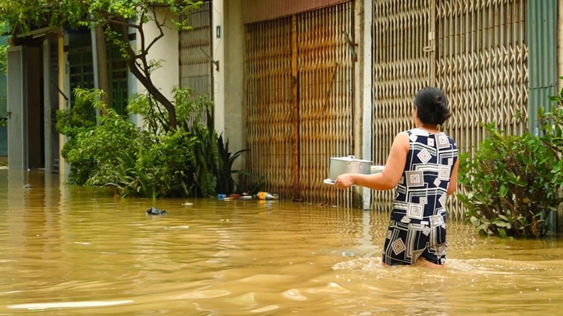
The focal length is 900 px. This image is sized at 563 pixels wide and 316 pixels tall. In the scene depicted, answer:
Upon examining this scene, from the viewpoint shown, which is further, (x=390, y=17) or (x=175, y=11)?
(x=175, y=11)

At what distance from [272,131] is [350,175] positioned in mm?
8416

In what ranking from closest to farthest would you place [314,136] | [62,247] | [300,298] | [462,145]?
1. [300,298]
2. [62,247]
3. [462,145]
4. [314,136]

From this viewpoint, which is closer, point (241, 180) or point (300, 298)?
point (300, 298)

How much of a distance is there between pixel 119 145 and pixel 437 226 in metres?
9.99

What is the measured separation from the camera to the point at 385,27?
1141 cm

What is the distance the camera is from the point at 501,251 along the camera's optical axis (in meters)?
7.02

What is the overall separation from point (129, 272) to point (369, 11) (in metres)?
6.75

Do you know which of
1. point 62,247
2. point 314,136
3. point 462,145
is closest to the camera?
point 62,247

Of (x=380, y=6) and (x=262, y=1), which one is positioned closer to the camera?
(x=380, y=6)

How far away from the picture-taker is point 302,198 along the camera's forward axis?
1312cm

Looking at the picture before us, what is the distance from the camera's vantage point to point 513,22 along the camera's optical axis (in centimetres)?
923

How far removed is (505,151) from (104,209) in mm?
5540

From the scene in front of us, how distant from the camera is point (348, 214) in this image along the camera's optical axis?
10871mm

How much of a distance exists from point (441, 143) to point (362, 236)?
278 cm

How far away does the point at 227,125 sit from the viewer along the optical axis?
1436 centimetres

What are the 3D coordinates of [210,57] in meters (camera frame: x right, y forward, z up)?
(-1.17, 14.85, 1.67)

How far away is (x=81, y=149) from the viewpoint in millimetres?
15273

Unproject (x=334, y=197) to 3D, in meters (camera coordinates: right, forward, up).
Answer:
(0.73, 12.34, -0.54)

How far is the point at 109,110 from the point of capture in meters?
15.1

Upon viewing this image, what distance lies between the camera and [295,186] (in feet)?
43.5

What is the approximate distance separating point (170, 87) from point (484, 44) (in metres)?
7.86

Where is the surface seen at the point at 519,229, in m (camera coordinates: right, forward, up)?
(2.10, 7.90, -0.63)
